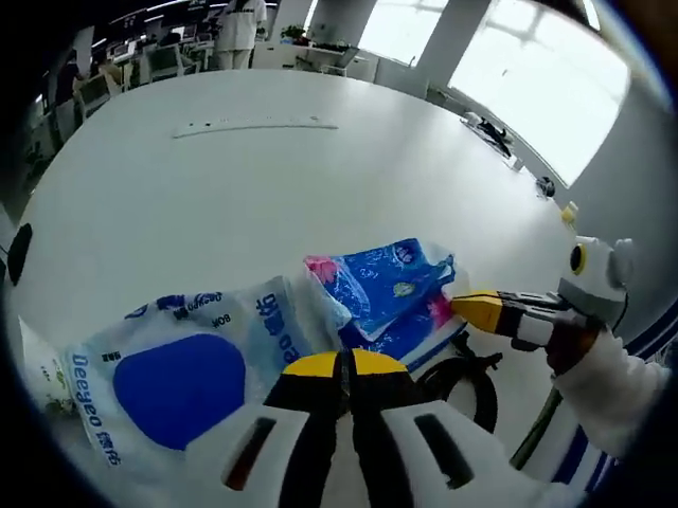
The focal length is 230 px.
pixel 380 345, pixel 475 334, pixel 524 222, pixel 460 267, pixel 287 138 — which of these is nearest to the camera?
pixel 380 345

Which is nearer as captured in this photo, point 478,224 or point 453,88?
point 478,224

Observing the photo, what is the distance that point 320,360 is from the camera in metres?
0.10

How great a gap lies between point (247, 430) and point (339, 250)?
0.17 metres

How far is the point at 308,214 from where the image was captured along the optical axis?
0.22 m

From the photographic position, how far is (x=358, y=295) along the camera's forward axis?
16.3cm

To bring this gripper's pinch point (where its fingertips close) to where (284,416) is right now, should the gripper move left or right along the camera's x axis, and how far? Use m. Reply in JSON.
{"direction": "left", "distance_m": 0.017}

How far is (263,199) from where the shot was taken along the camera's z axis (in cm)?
21.6

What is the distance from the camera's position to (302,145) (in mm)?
299

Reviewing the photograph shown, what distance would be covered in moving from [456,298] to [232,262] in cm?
19.7

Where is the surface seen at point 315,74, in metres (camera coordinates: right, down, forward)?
(-0.116, -0.697, 0.669)

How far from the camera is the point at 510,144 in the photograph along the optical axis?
106.6 centimetres

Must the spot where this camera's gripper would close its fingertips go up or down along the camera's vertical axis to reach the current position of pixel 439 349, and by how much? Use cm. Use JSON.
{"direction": "down", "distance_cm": 3.4}

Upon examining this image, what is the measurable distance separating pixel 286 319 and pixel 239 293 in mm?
41

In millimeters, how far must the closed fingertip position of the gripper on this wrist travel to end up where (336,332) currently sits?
6

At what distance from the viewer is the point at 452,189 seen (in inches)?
14.22

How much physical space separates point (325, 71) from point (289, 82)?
2622mm

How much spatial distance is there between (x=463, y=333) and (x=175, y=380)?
23.1 centimetres

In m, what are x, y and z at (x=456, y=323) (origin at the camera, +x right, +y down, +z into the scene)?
(0.105, 0.067, 0.184)

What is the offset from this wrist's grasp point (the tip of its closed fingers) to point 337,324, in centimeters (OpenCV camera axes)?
(-0.2, -0.7, 0.6)

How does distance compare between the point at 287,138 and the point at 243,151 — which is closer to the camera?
the point at 243,151

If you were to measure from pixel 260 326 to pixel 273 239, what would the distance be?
0.08 meters

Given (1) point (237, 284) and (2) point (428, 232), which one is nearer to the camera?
(1) point (237, 284)

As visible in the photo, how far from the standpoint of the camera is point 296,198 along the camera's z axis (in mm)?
231

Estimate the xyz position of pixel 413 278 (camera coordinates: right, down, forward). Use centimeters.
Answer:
(5.9, 2.3, 18.5)

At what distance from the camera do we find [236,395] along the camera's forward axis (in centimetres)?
10.3

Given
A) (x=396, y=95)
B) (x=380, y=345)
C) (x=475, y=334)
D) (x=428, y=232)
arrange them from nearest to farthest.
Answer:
(x=380, y=345) < (x=475, y=334) < (x=428, y=232) < (x=396, y=95)
